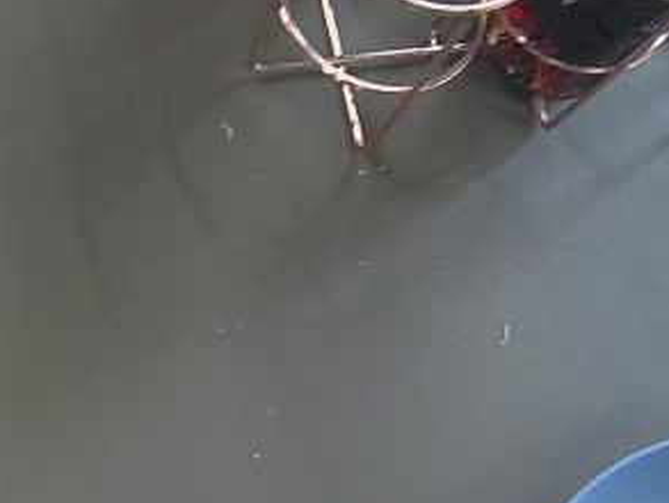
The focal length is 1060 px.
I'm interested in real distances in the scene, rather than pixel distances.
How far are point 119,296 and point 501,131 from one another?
0.192m

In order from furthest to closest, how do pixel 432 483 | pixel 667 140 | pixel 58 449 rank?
pixel 667 140
pixel 432 483
pixel 58 449

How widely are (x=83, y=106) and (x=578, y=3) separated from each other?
0.663ft

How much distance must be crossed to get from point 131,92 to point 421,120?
13.0 centimetres

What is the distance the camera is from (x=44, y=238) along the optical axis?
418mm

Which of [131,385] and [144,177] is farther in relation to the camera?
[144,177]

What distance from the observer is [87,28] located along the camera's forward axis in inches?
17.88

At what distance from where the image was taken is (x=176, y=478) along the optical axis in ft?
1.321

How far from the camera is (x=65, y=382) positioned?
15.82 inches

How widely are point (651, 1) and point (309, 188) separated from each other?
0.150 meters

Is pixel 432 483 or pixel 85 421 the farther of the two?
pixel 432 483

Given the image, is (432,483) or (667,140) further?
(667,140)

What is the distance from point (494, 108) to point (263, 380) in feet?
0.560

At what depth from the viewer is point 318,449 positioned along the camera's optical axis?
423mm

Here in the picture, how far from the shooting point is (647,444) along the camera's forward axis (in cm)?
47.0

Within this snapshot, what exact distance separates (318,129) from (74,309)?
135 mm

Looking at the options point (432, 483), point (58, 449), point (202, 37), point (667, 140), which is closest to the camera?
point (58, 449)

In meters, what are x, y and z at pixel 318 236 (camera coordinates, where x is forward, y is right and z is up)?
(0.454, -0.007, 0.006)

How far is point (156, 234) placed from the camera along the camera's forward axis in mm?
433

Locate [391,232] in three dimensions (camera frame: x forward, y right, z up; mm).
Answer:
(465, 24, 8)

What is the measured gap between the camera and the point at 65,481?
390mm

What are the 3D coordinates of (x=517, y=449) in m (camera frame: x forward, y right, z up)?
(0.450, 0.076, -0.083)

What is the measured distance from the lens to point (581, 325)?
18.79 inches
